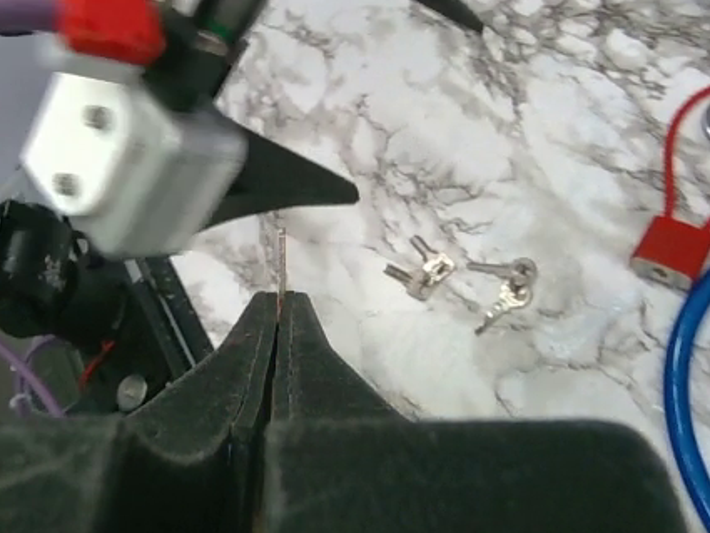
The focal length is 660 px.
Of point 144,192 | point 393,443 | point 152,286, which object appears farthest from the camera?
point 152,286

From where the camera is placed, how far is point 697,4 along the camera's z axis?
1.452 ft

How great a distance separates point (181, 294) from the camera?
21.81 inches

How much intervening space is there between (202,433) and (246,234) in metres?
0.477

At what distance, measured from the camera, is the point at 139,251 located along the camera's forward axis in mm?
161

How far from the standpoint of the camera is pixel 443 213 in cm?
46.7

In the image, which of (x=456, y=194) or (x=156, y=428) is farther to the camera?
(x=456, y=194)

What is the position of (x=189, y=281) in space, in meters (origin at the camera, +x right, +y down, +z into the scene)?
(-0.140, 0.012, 0.550)

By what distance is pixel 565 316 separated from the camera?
0.402m

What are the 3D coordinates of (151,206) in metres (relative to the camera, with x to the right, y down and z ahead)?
(-0.048, -0.014, 0.151)

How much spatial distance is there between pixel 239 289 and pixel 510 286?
21.5 cm

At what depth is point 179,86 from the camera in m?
0.143

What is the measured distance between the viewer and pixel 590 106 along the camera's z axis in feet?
1.472

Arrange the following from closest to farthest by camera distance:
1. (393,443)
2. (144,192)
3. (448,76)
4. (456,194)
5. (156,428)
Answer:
(393,443), (156,428), (144,192), (456,194), (448,76)

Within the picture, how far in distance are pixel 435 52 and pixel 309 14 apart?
15.8cm

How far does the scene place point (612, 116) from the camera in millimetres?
439

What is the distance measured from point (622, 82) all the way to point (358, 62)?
220 mm

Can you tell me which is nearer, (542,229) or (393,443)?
(393,443)

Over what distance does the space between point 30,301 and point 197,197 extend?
0.369 m

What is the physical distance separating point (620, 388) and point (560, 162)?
152 mm

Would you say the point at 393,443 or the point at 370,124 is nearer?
the point at 393,443

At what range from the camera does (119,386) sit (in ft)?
1.750

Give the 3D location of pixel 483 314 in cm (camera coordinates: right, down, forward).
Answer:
(8.1, 3.0, 42.5)
